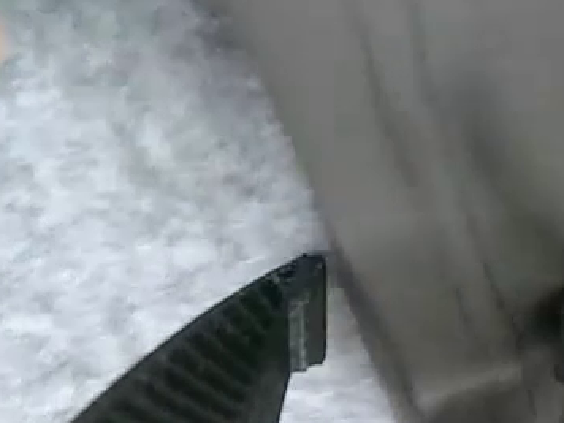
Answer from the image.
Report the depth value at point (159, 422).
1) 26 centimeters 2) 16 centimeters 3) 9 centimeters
3) 9 centimeters

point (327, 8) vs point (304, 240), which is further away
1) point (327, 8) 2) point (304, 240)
2) point (304, 240)

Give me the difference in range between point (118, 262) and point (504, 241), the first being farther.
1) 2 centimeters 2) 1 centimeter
1) 2 centimeters

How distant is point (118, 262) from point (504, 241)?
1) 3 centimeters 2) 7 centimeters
2) 7 centimeters

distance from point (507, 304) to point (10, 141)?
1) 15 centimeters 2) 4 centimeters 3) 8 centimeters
3) 8 centimeters

